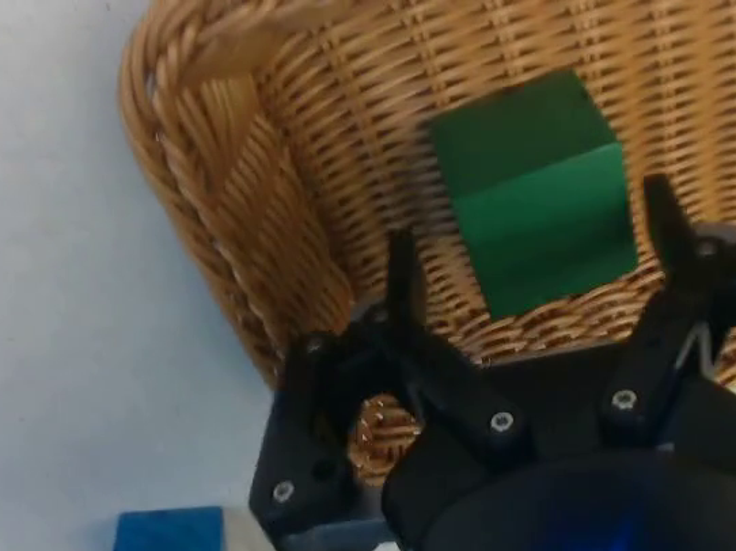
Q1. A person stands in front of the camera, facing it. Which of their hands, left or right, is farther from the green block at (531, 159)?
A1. Right.

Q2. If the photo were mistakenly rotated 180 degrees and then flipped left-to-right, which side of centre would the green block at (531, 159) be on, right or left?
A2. Right.

